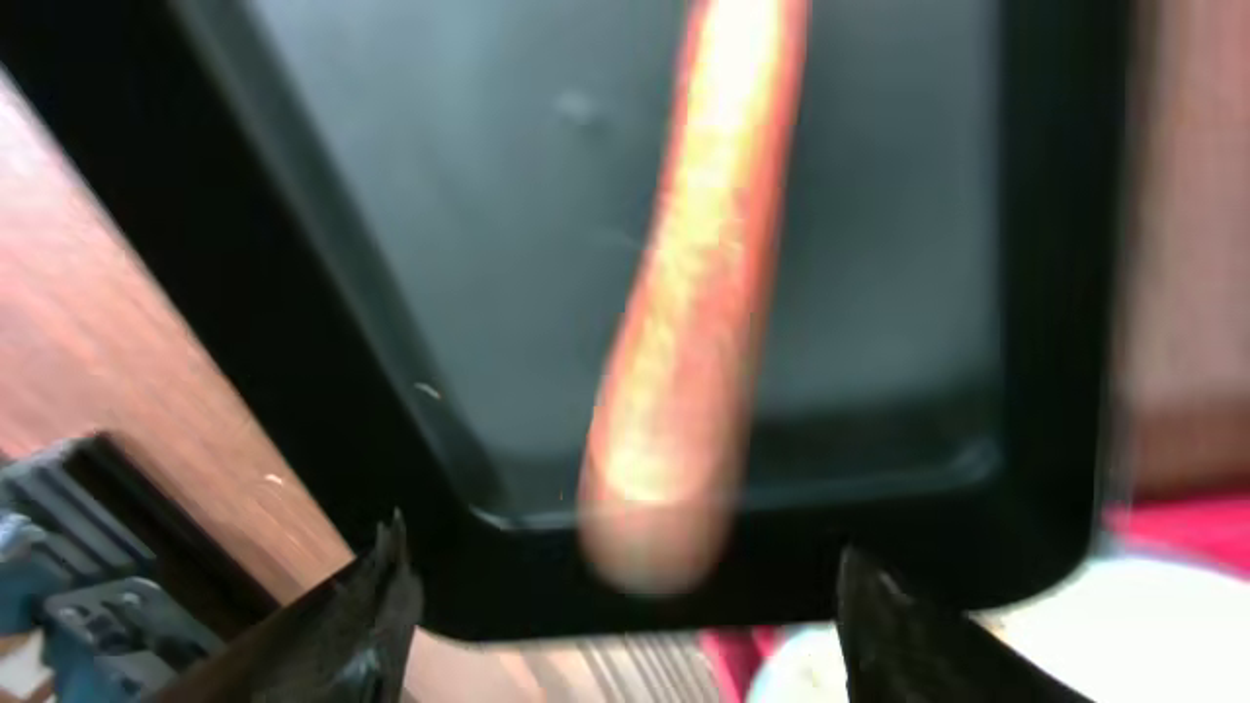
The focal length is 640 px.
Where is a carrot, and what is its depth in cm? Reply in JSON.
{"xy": [682, 311], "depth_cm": 15.9}
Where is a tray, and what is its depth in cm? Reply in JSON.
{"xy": [432, 233], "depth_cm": 16.1}
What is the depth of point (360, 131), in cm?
14.9
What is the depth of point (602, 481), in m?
0.195
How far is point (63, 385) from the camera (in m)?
0.212
